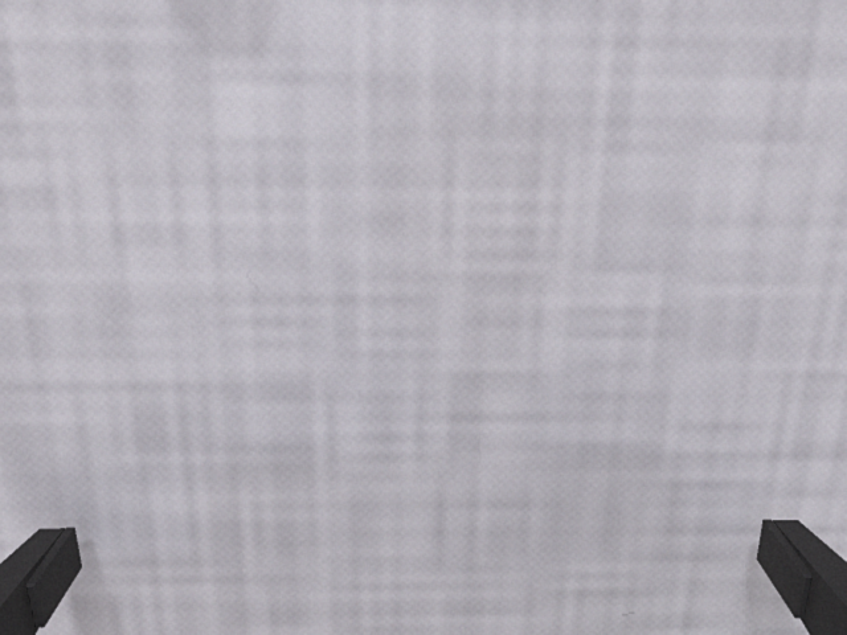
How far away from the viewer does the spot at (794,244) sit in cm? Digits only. 12.0
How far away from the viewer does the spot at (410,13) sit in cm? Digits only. 10.7
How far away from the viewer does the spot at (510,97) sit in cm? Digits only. 11.1
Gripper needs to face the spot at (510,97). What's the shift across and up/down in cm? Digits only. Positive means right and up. [1.3, 6.9]
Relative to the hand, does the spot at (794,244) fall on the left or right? right
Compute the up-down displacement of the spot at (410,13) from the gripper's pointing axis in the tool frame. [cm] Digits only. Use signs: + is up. 8.0
